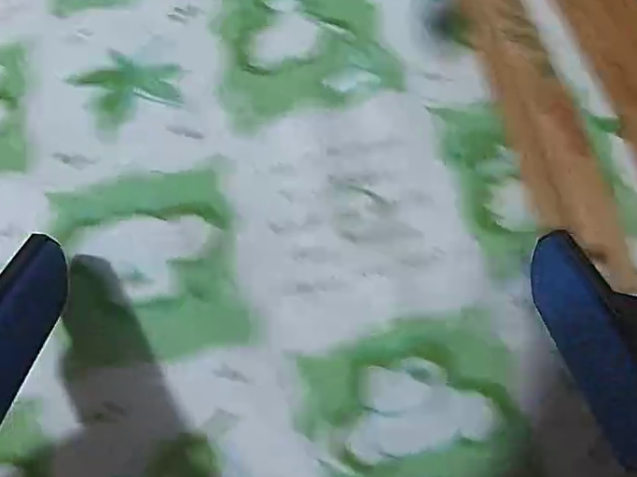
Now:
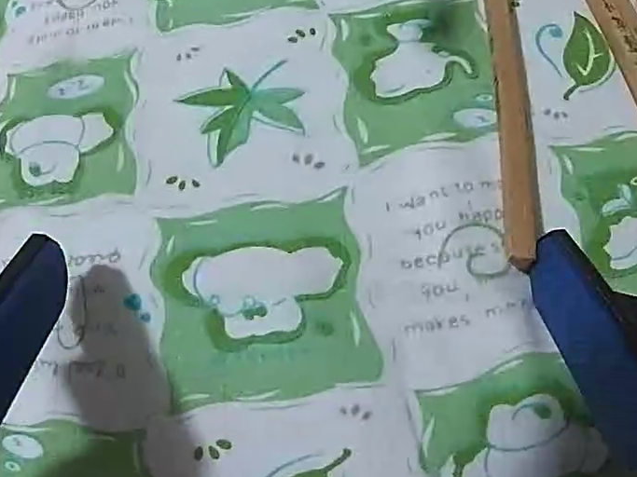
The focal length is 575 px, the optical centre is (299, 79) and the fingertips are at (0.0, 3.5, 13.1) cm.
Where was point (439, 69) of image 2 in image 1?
[316, 38]
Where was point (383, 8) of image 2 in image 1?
out of view
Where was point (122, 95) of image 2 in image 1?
[17, 79]
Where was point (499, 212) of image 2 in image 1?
[373, 175]
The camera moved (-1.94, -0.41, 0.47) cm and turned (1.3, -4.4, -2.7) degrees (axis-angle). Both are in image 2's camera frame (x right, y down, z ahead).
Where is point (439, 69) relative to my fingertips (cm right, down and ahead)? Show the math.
In image 1: (316, 38)
Lens distortion: small
Corrected for the turn = (316, 38) rotated by (-1.3, 4.4, 2.7) degrees = (362, 53)
Shift in x = 362 - 439 = -77 px
Pixels from centre = 362 - 299 = 63 px
Depth = (focal length * move right - pixels from centre * move ahead) / shift = (575 * (-1.94) - 63 * 0.47) / (-77) = (-1115.5 - 29.61) / (-77) = -1145.11 / (-77) = 14.9 cm
Right of the camera = (x - centre x) * depth / focal length = (439 - 299) * 14.9 / 575 = 3.6 cm
Down from the camera = (y - centre y) * depth / focal length = (69 - 79) * 14.9 / 575 = -0.3 cm
From the fingertips = (right, down, depth) - fingertips = (3.6, -0.3, 14.9) - (0.0, 3.5, 13.1) = (3.6, -3.8, 1.8) cm
Between the fingers? no
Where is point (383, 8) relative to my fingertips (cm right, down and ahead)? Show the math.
In image 1: out of view, so can't triangulate
Depth by eye: about 15.4 cm
Right of the camera = (x - centre x) * depth / focal length = (383 - 299) * 15.4 / 575 = 2.2 cm
Down from the camera = (y - centre y) * depth / focal length = (8 - 79) * 15.4 / 575 = -1.9 cm
From the fingertips = (right, down, depth) - fingertips = (2.2, -1.9, 15.4) - (0.0, 3.5, 13.1) = (2.2, -5.4, 2.3) cm
Between the fingers? no
